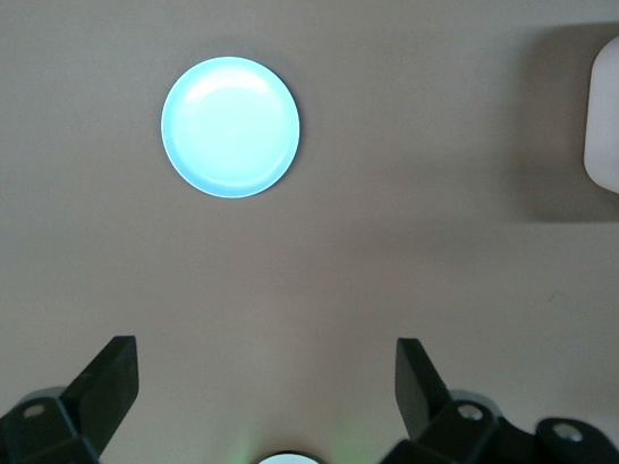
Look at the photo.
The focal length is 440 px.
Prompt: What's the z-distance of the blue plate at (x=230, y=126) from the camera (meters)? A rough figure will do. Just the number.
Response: 0.59

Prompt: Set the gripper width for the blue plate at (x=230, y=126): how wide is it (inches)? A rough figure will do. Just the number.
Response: 7

